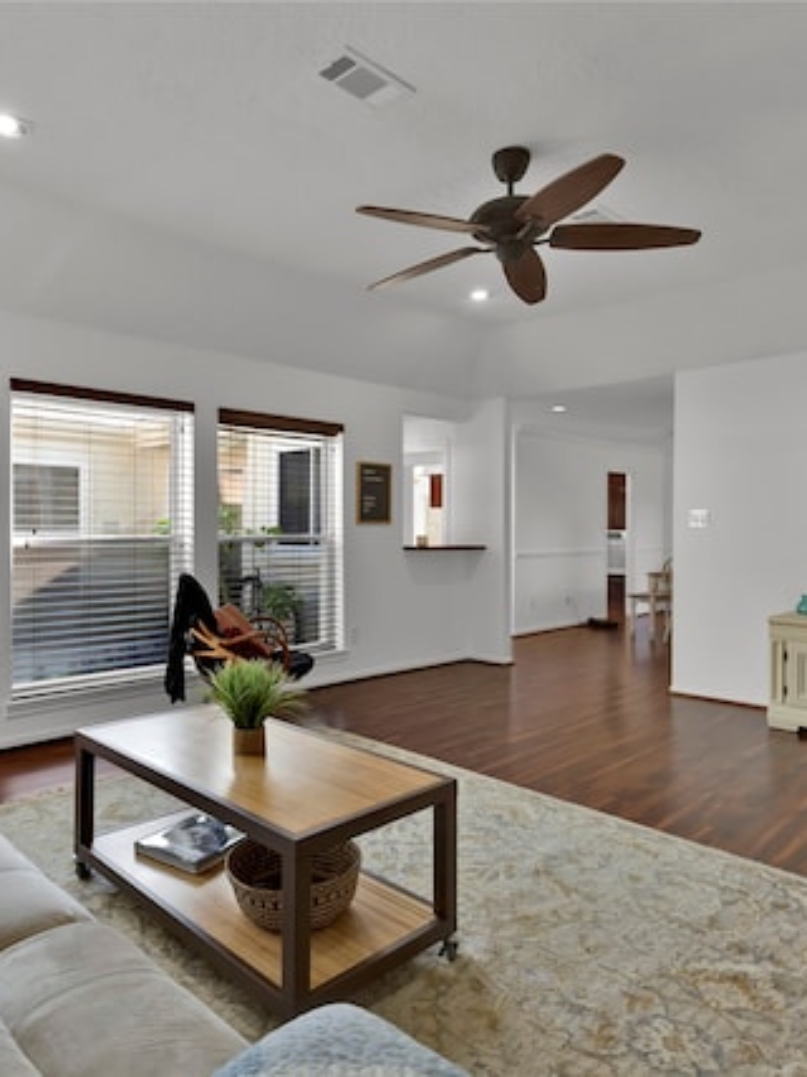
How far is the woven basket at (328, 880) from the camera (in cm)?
207.8
